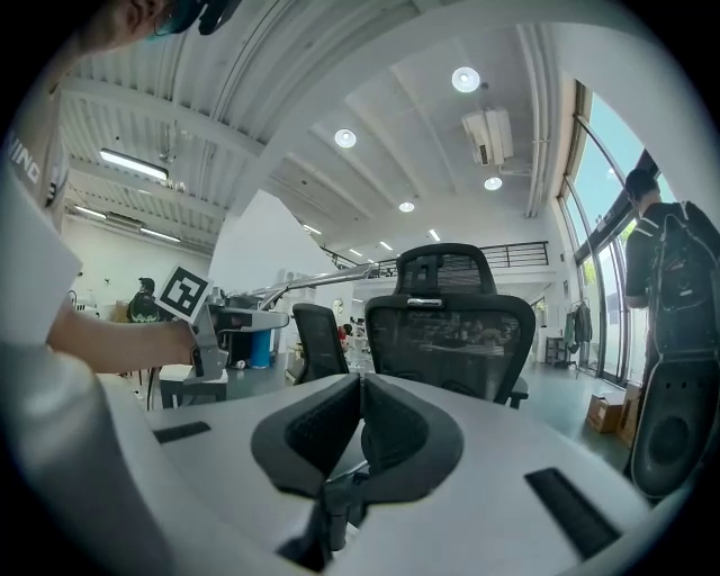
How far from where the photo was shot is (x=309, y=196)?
5855mm

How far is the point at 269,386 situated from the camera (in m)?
1.718

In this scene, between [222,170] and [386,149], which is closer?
[222,170]

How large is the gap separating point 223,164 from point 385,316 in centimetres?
269.6

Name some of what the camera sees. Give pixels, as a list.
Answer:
- squeegee blade [326,278]

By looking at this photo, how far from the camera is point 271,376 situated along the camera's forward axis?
2027mm

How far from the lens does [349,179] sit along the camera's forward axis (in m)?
5.303

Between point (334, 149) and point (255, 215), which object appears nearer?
point (255, 215)

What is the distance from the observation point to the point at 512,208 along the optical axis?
3.969 m

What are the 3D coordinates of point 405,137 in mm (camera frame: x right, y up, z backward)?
(1176, 4177, -3655)

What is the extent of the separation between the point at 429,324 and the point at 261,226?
376.4cm

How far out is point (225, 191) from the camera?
205.1 cm

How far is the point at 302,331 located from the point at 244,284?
2582mm

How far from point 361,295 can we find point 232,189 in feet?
17.734

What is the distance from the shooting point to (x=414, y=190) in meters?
5.583

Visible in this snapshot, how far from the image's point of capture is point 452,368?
1.361ft

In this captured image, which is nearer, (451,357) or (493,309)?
(493,309)

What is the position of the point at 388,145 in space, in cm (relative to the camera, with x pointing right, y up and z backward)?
(74.7, 413.9, -397.0)
